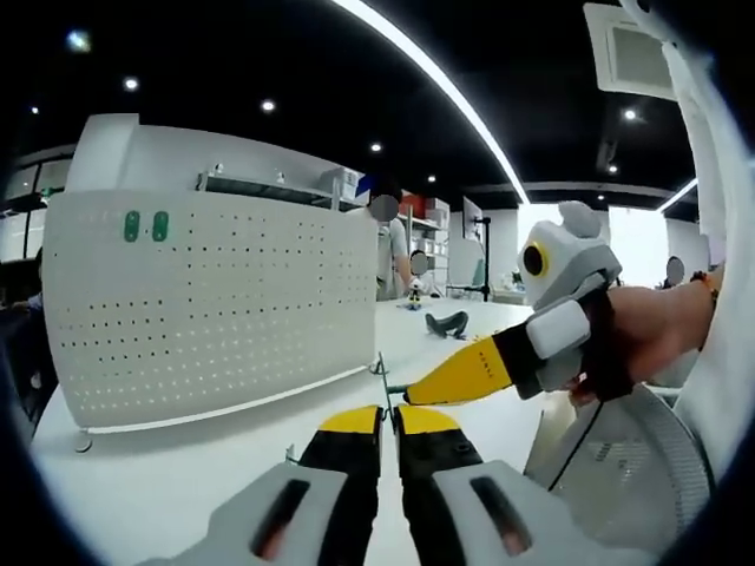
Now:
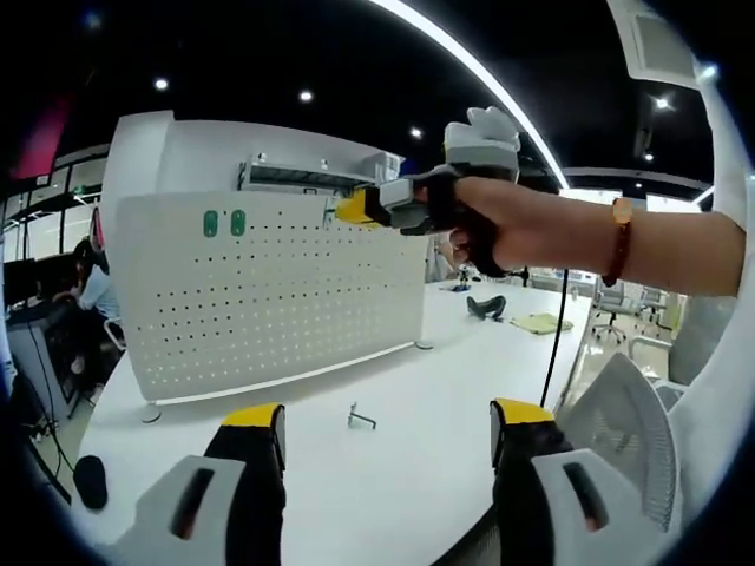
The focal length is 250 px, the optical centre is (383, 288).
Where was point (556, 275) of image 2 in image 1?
[518, 289]
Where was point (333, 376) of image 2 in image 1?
[281, 404]
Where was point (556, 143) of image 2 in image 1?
[517, 157]
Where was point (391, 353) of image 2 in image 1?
[345, 376]
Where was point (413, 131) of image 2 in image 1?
[373, 146]
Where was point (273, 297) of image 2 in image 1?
[210, 315]
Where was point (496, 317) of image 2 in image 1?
[458, 335]
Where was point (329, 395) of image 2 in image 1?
[277, 427]
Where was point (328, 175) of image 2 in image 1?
[284, 189]
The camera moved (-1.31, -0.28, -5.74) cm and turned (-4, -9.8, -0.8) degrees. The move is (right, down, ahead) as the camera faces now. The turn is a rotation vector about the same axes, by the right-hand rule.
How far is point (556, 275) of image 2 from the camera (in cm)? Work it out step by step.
Match in image 1: (518, 289)
Lens distortion: too large to triangulate
Depth by eye: about 293.3 cm
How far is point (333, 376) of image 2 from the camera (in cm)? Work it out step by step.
Match in image 1: (281, 404)
Lens distortion: too large to triangulate
Depth by eye: about 50.4 cm
